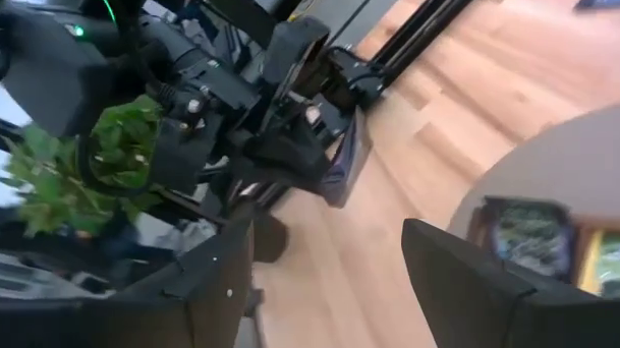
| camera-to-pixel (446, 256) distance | 0.081 m |
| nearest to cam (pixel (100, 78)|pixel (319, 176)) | pixel (100, 78) |
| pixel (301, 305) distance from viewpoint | 0.515 m |
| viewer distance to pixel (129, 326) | 0.040 m |
